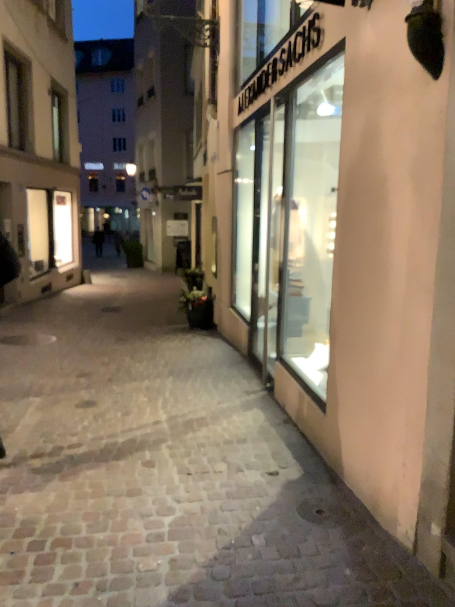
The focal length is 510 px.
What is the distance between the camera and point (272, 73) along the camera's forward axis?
170 inches

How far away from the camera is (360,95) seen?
2.61 meters

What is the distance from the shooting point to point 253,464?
3031 millimetres

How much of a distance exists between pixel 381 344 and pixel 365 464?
65cm

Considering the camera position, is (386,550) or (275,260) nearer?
(386,550)

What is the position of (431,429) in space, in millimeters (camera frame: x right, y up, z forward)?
(808, -522, 2010)

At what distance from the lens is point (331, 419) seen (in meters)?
3.00

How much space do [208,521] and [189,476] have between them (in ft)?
1.52

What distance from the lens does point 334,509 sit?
100 inches

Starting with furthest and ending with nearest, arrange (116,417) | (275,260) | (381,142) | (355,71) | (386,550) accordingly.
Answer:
(275,260) → (116,417) → (355,71) → (381,142) → (386,550)

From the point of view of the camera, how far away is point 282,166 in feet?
13.5

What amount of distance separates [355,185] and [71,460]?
7.53 ft

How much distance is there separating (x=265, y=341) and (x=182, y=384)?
843 mm

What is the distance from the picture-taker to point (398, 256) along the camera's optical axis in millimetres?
2229

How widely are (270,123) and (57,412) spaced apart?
2.83 meters

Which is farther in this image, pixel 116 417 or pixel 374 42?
pixel 116 417

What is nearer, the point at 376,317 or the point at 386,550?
the point at 386,550

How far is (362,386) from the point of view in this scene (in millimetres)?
2621

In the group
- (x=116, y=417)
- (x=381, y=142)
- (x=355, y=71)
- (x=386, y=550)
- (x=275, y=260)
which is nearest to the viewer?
(x=386, y=550)

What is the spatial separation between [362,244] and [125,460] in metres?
1.88

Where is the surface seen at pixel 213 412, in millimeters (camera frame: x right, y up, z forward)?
(-101, -879, 3869)

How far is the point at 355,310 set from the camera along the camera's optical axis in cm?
270

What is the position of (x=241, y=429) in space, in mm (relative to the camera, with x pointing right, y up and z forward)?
(106, -926, 3564)
